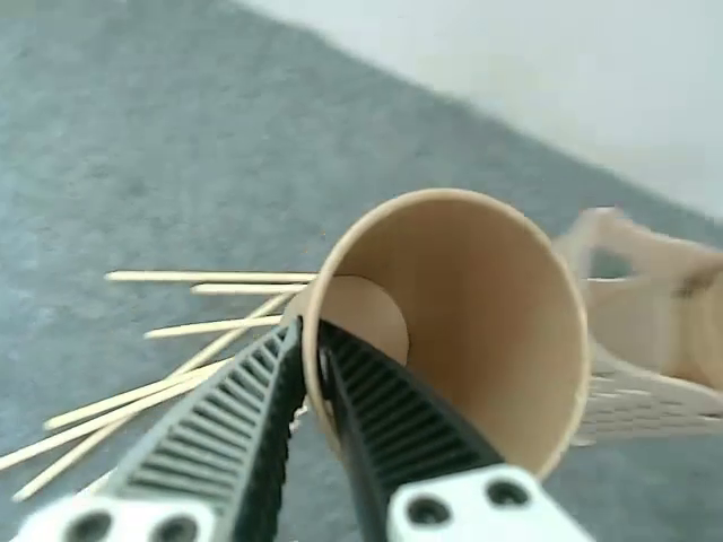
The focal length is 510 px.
### Does the surface at 267,297 fall at a range of less than 700 millimeters from the camera? (Y/N)
Y

### Does the surface at 221,195 fall at a range of less than 500 millimeters from the camera? (Y/N)
Y

### Does the surface at 266,394 fall at a range of less than 80 millimeters from the camera? (Y/N)
N

### Does the surface at 429,419 fall at a range of less than 200 millimeters from the camera? (Y/N)
Y

### Does the surface at 22,381 fall at a range of less than 560 millimeters from the camera? (Y/N)
Y

